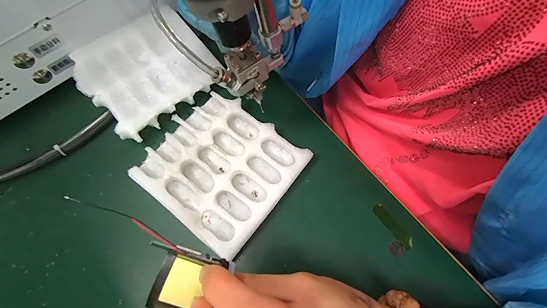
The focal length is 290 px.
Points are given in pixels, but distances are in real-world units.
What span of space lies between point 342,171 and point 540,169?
16.1cm

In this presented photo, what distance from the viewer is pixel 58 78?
0.32m

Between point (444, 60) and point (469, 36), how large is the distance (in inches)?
1.07

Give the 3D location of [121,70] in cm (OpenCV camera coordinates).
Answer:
(-16.5, -9.1, 31.9)

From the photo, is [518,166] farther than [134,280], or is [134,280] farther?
[134,280]

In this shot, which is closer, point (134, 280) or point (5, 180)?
point (134, 280)

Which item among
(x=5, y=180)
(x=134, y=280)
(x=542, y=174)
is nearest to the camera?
(x=542, y=174)

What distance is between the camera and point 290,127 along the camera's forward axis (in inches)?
13.08

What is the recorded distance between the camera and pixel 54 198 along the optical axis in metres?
0.29

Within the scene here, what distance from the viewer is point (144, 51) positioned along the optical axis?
33.0cm

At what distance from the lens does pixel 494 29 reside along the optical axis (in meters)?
0.18

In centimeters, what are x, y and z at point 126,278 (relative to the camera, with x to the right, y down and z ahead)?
(-13.0, 11.0, 25.9)

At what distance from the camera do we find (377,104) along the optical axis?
286mm

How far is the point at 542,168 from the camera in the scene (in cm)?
17.6

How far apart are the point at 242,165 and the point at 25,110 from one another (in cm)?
24.8

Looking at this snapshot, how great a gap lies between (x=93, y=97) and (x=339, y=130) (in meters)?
0.28

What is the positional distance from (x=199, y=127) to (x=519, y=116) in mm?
268

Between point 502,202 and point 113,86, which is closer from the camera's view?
point 502,202

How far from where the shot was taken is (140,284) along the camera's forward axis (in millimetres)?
256

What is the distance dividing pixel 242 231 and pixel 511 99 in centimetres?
22.2

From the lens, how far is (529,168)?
0.598 feet

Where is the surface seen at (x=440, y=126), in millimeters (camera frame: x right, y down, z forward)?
(141, -23, 247)

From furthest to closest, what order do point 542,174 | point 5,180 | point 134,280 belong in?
point 5,180 → point 134,280 → point 542,174
